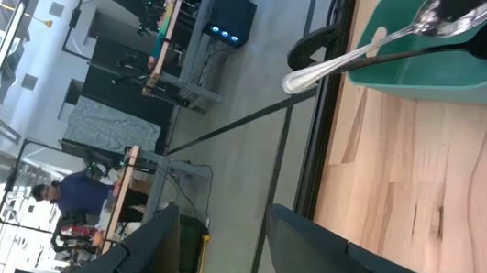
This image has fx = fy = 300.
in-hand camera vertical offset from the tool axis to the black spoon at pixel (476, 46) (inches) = up: 2.6
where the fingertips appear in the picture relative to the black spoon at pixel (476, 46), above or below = below
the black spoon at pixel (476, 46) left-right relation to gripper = right
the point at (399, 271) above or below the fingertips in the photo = below
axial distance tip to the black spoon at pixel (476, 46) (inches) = 6.4
